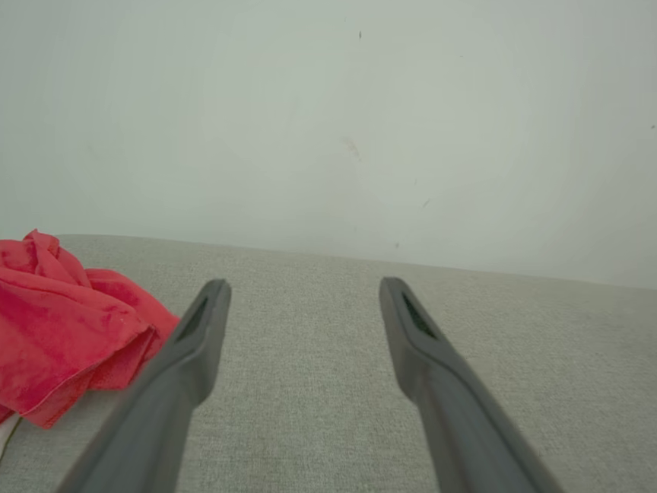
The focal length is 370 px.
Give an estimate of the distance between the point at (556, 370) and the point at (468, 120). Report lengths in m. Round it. 0.45 meters
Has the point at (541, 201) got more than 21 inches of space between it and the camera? Yes
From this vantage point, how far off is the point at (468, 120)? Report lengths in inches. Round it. 25 inches
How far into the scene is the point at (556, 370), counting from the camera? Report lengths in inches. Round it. 12 inches
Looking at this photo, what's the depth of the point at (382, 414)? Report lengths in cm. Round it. 24 centimeters
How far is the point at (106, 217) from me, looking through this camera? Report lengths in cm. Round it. 63 centimeters
